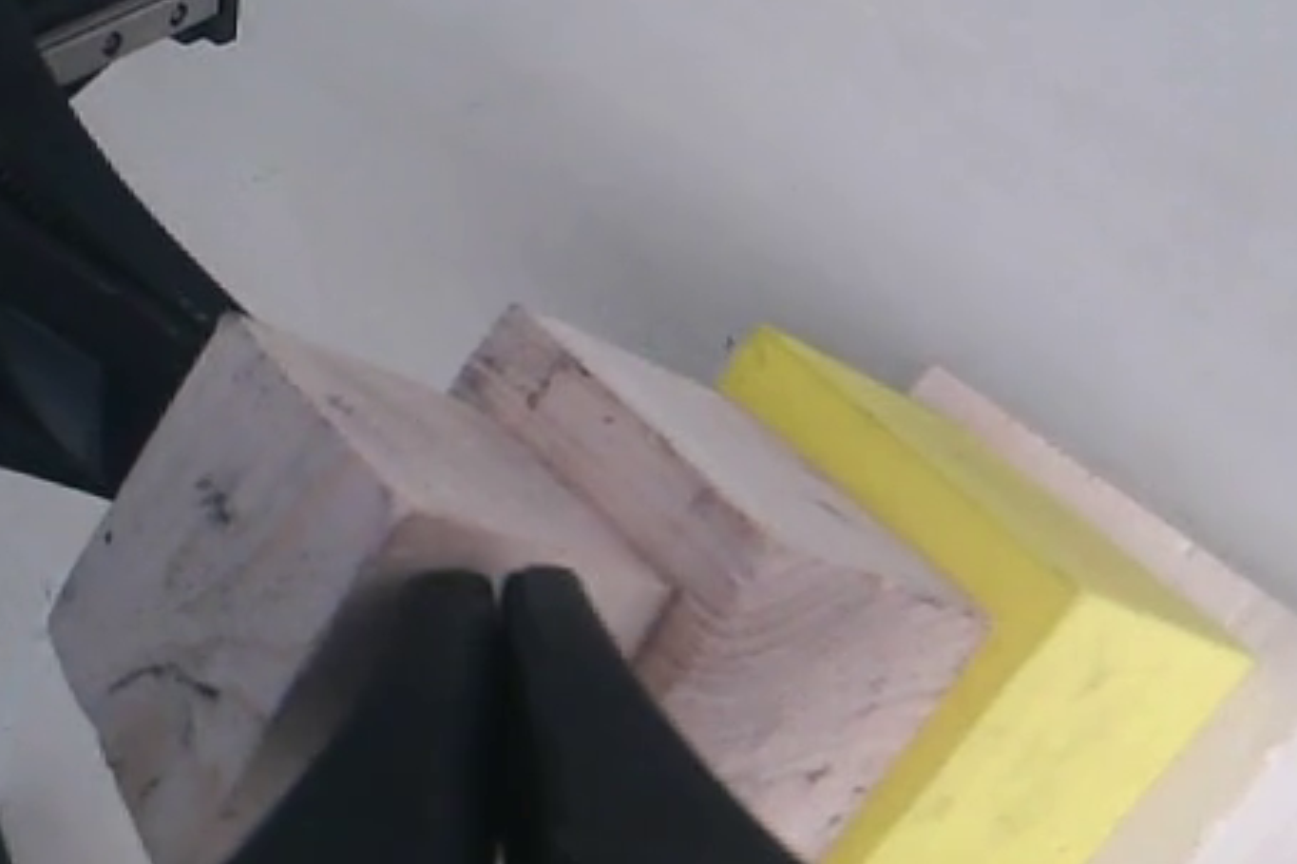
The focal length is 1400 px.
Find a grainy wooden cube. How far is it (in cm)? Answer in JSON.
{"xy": [303, 480], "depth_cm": 12.1}
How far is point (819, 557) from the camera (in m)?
0.144
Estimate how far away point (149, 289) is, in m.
0.164
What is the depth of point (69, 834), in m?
0.522
